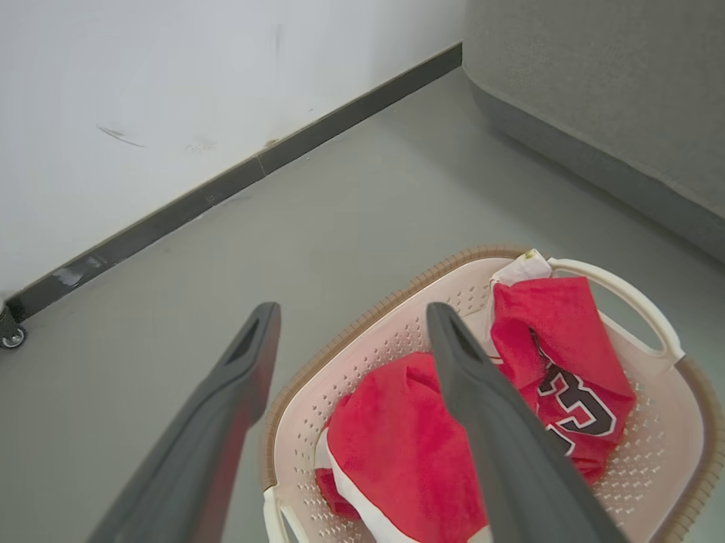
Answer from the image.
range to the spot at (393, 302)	12.2 inches
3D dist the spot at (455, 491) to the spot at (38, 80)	24.8 inches
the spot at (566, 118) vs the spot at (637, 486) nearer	the spot at (637, 486)
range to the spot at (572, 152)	18.8 inches
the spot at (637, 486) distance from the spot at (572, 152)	15.5 inches
